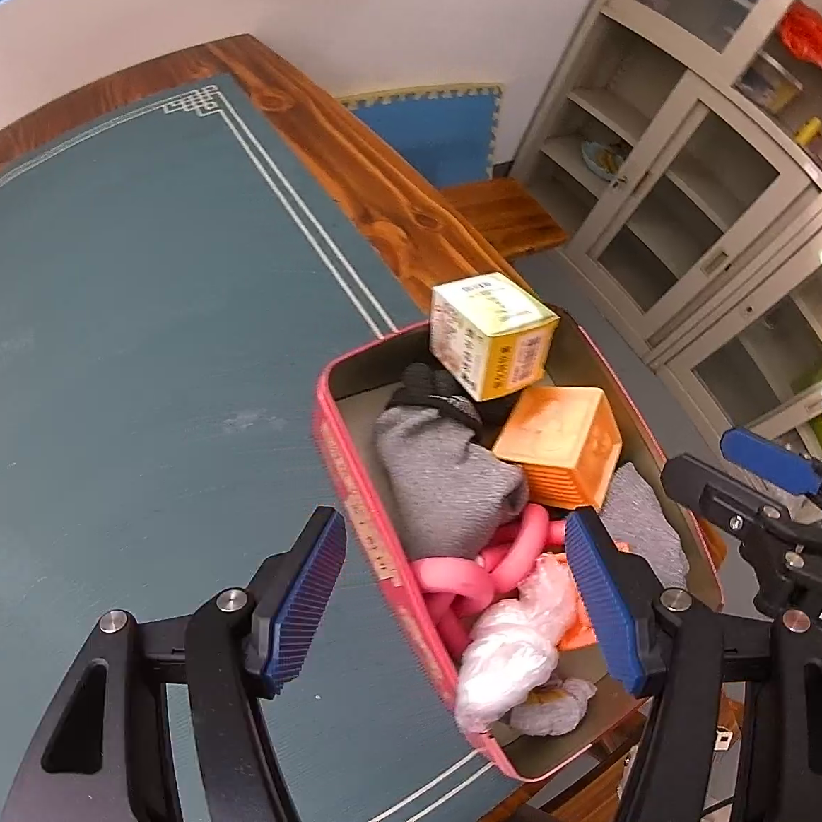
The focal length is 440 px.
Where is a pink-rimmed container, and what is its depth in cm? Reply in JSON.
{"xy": [355, 386], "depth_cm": 25.3}
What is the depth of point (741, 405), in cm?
131.1
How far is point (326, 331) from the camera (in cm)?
28.8
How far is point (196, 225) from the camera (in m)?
0.29
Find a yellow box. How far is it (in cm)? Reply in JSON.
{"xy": [489, 332], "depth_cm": 20.0}
